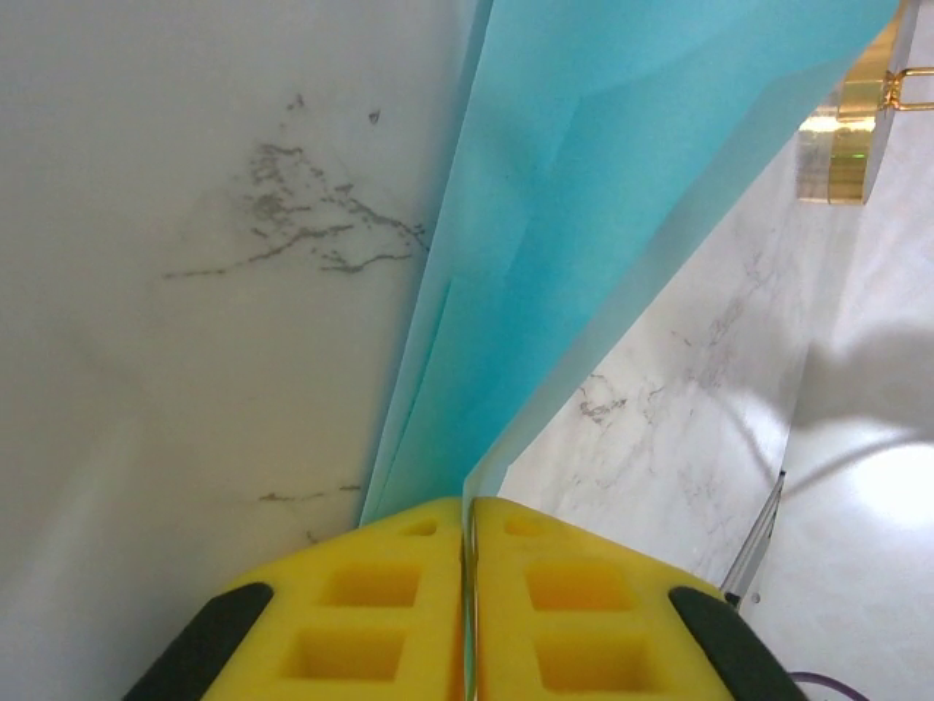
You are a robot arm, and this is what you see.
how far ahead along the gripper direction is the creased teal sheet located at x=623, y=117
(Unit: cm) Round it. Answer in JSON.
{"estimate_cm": 4}
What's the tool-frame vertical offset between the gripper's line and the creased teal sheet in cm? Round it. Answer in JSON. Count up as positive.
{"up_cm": 6}
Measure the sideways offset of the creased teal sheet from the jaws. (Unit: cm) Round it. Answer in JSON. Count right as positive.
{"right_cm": 3}
